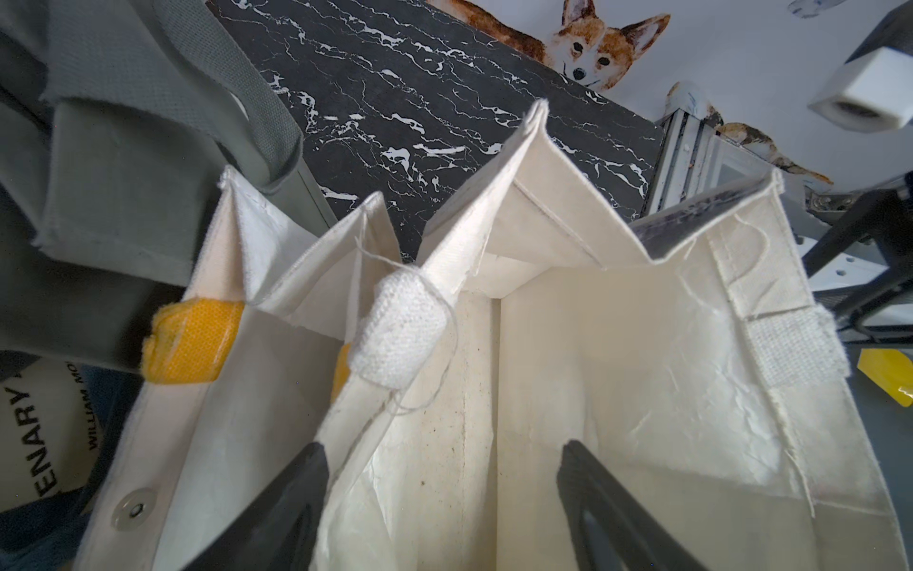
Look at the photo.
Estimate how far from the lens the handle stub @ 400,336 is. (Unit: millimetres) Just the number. 108
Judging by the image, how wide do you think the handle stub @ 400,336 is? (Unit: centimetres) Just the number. 2.6
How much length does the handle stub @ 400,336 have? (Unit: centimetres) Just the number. 3.7
